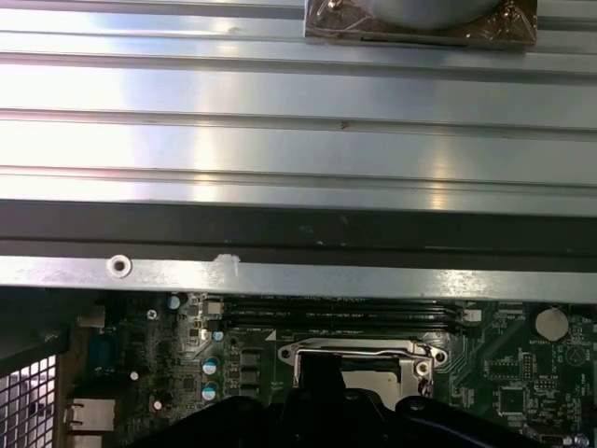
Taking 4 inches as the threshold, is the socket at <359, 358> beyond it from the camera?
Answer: yes
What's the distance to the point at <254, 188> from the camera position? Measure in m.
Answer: The camera is 0.258 metres from the point at <254, 188>.
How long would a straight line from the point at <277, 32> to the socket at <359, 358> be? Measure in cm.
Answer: Roughly 22.7 centimetres.
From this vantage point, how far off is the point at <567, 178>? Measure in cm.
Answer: About 25.9 centimetres from the camera.
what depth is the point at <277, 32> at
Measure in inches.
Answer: Its depth is about 10.3 inches.
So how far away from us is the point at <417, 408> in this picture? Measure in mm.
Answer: I'd say 107 millimetres.
